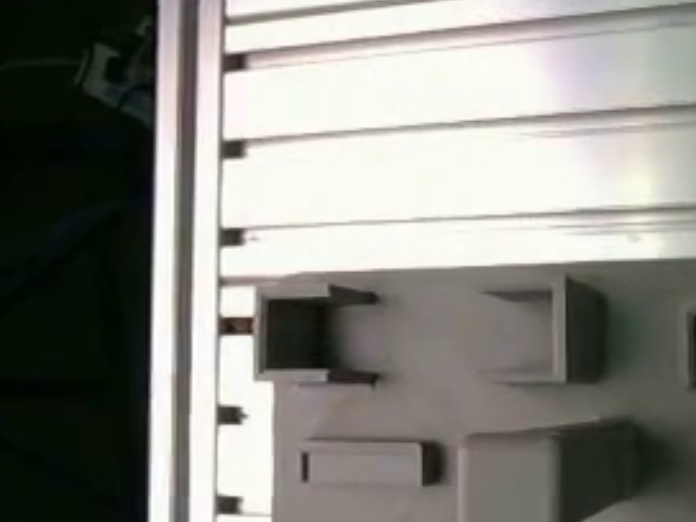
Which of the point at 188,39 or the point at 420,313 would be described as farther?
the point at 188,39

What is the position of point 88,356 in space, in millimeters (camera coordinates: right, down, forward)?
(-364, 139, 1496)

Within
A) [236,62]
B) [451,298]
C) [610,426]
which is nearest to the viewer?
[610,426]

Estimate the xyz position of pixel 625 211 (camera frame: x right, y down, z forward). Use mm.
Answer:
(100, -18, 359)

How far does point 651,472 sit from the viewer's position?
1.106ft

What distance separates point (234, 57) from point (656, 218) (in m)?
0.19

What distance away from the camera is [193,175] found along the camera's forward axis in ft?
1.45

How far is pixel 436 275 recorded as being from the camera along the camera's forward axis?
38.2 cm

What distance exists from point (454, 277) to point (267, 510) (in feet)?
0.41

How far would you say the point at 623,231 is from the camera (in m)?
0.36

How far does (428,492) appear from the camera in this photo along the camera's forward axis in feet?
1.22

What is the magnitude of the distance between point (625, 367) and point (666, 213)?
57 millimetres

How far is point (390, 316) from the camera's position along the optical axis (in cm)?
38.9

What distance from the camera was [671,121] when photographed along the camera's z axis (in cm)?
35.5

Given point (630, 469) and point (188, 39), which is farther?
point (188, 39)

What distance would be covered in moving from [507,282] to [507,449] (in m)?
0.14

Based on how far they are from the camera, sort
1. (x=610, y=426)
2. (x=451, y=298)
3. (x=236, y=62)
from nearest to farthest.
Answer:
(x=610, y=426) < (x=451, y=298) < (x=236, y=62)

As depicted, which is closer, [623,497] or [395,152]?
[623,497]

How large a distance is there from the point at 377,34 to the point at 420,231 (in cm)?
8.2

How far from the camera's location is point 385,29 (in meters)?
0.41

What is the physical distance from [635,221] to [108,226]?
48.49 inches

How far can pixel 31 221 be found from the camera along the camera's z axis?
156.8 centimetres

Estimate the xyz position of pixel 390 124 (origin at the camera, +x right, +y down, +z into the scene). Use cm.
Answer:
(1.8, -5.3, 40.7)
